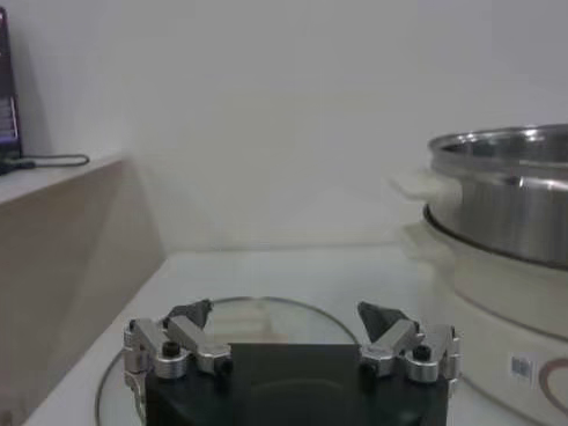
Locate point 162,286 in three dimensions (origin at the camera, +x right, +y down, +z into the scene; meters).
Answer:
(-0.200, 0.120, 0.617)

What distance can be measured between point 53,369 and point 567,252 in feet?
3.384

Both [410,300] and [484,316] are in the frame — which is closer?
[484,316]

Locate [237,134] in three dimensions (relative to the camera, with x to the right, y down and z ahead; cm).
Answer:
(-8.3, -13.9, 67.8)

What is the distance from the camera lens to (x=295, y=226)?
717mm

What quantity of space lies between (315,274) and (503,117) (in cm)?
40.2

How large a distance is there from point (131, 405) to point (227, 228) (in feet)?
1.276

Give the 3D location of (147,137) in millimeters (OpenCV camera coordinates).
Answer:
(-252, -139, 692)

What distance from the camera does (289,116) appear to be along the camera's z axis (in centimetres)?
66.1

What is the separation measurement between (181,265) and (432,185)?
48.0 cm

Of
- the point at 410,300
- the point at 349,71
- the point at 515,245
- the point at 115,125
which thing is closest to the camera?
the point at 515,245

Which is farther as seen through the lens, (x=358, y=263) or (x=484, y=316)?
(x=358, y=263)

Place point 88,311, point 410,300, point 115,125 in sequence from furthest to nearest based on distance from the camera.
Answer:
1. point 88,311
2. point 115,125
3. point 410,300

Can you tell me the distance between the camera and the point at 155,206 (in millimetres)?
730

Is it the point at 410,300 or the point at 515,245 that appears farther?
the point at 410,300

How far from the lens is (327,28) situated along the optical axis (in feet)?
2.029

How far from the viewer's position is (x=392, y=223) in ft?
2.294

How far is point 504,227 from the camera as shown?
299 millimetres

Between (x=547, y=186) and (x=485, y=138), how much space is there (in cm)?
22.7

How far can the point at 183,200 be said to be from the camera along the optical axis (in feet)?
2.365

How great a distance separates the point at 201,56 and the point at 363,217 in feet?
1.314

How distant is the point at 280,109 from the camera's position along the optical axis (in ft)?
2.164

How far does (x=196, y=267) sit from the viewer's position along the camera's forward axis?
67.2 centimetres
